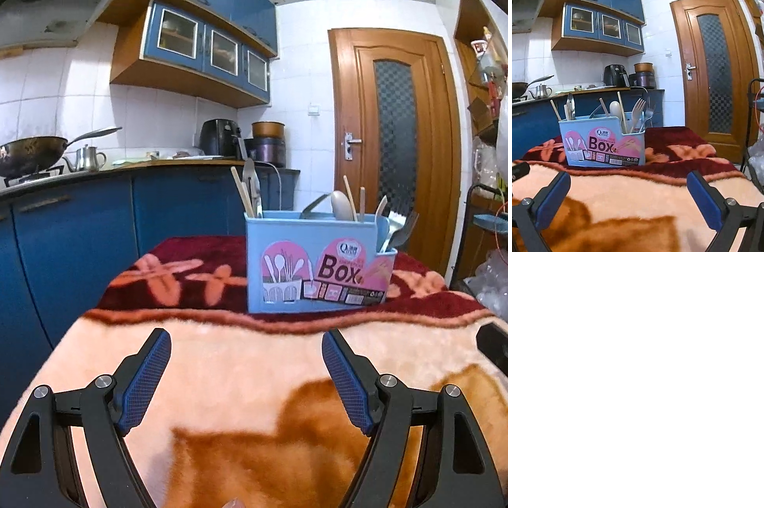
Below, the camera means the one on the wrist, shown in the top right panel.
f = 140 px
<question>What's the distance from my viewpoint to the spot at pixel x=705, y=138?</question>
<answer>roughly 1404 mm</answer>
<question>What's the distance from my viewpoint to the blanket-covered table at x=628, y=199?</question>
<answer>roughly 185 mm</answer>
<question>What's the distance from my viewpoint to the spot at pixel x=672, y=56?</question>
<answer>roughly 1487 mm</answer>
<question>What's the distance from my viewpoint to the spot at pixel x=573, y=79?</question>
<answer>roughly 1306 mm</answer>
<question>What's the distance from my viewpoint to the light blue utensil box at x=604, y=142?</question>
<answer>roughly 280 mm</answer>
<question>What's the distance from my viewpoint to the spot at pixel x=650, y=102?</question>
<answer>roughly 1522 mm</answer>
